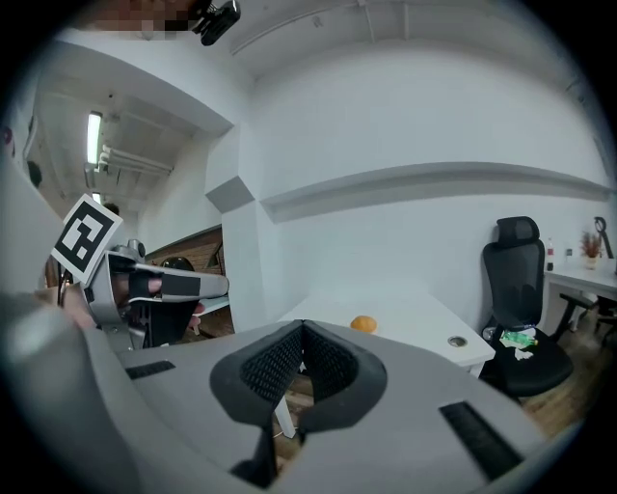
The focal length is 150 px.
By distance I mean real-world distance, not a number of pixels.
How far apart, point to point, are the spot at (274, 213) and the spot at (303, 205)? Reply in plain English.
The Euclidean distance from the spot at (274, 213) to the spot at (303, 205) measures 10 inches.
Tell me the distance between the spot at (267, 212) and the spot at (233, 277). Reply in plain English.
Between the spot at (267, 212) and the spot at (233, 277), the distance is 22 inches.
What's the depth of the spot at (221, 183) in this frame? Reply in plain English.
The distance from the camera to the spot at (221, 183) comes out to 35 inches.
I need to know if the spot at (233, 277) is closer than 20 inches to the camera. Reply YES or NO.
NO.
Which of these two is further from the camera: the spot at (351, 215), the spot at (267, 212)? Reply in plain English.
In terms of distance to the camera, between the spot at (351, 215) and the spot at (267, 212) the larger belongs to the spot at (267, 212).
